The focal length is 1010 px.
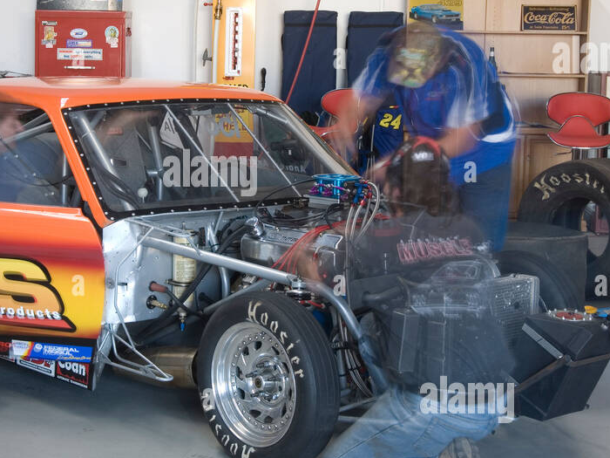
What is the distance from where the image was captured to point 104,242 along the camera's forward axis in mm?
3540

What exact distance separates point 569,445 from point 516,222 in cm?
178

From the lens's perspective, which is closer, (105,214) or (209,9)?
(105,214)

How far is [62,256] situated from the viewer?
3515 mm

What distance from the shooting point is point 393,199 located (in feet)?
14.3

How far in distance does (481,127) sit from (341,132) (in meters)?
0.81

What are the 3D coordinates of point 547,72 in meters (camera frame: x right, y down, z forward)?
(2.06, -1.33, 8.87)

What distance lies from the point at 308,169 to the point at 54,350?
141 cm

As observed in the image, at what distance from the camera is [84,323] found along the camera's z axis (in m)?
3.54

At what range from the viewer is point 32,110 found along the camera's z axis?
3910 mm

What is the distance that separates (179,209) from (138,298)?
0.36 m

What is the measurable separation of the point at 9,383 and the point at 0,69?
5.46m

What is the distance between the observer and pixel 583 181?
624 centimetres

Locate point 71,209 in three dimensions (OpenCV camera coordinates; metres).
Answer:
(-0.84, -0.07, 3.56)

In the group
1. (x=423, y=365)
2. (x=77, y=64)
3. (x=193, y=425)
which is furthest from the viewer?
(x=77, y=64)

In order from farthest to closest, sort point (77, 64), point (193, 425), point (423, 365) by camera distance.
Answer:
1. point (77, 64)
2. point (193, 425)
3. point (423, 365)

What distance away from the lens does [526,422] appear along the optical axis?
13.2 feet

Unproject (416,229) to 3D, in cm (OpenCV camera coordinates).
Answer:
(39, 0, 366)

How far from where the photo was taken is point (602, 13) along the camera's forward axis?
922 centimetres

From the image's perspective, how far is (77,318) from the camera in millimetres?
3535

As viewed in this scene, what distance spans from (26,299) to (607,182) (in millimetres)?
3758

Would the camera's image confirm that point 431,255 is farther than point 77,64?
No

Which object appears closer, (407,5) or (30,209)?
(30,209)
